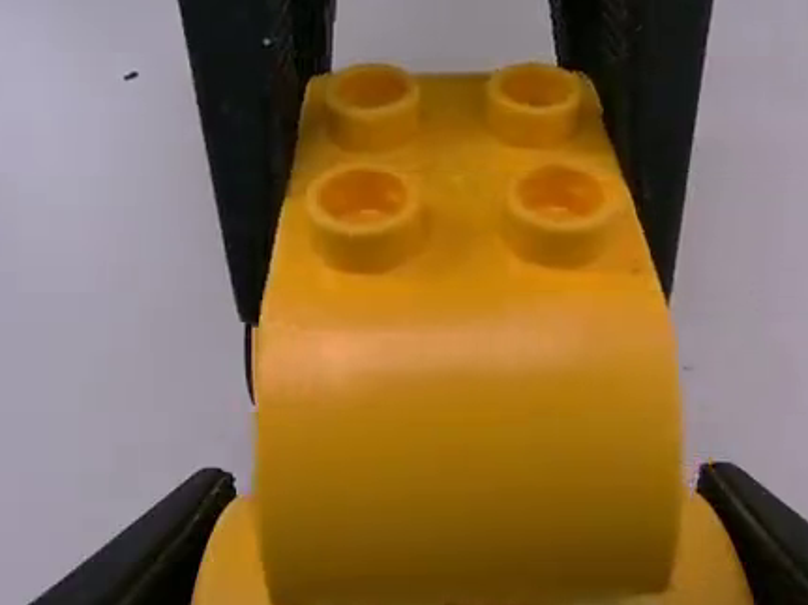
(1) to point at the studded block at (469,446) how must the gripper move in left right and up down
Reply in plain English.
Solution: Aligning the claw with the studded block at (469,446) in the gripper's frame takes 0.1 cm to the left and 3.1 cm up.
